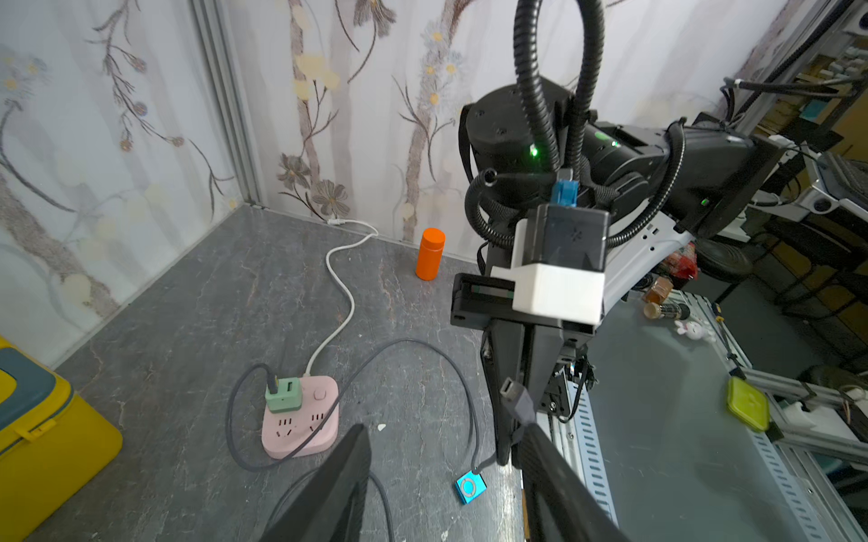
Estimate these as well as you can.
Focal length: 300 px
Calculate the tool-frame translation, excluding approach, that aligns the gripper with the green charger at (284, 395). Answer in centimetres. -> Left by 21.1 centimetres, then down by 23.9 centimetres
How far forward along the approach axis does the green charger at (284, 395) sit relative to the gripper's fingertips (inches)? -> About 9.0 inches
